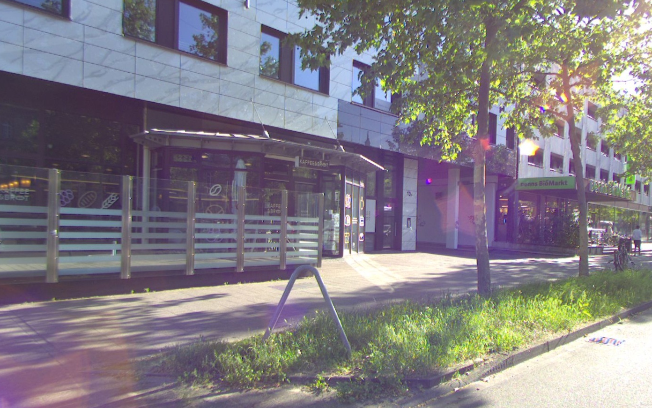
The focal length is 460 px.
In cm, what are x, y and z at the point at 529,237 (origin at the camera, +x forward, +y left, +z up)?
(2586, -1147, -181)

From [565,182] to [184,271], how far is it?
22363 mm

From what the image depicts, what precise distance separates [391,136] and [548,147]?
2166cm

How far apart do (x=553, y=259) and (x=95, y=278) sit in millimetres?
17789

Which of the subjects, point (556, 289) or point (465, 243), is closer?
point (556, 289)

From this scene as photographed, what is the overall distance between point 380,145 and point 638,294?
11242 millimetres

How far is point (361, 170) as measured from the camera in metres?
17.6

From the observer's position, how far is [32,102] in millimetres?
11927

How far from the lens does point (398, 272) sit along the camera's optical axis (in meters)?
12.7

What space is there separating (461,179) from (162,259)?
18502 mm

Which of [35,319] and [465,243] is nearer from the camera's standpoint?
[35,319]

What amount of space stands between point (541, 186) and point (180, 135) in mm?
20799

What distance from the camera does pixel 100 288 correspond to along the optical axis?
8.35 meters

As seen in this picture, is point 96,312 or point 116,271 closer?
point 96,312

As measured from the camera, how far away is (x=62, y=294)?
7.98 meters

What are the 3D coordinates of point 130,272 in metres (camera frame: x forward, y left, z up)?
(8.66, 3.60, -1.23)

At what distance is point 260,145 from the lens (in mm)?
13760

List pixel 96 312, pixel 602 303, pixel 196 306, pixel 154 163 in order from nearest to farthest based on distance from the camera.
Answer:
pixel 96 312 < pixel 196 306 < pixel 602 303 < pixel 154 163

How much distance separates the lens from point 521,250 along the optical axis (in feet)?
82.4

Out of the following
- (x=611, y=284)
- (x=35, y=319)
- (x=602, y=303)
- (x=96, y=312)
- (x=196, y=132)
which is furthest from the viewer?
(x=196, y=132)

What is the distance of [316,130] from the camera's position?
16424 millimetres

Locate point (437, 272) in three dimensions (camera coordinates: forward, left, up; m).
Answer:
(12.96, -3.15, -1.87)

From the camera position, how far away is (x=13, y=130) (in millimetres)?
12127
